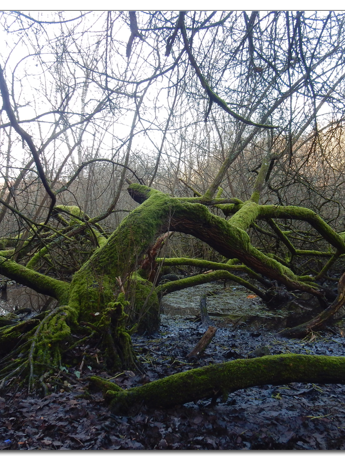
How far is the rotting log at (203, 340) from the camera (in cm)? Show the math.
Opposite edges: (214, 327), (190, 358)
True size ≈ 37.7 cm
Size in pixels = √((214 - 190)² + (358 - 327)²) = 39 px
Focal length ≈ 310 px
Depth = focal length · true size / size in pixels = 310 · 37.7 / 39 = 299.7 cm
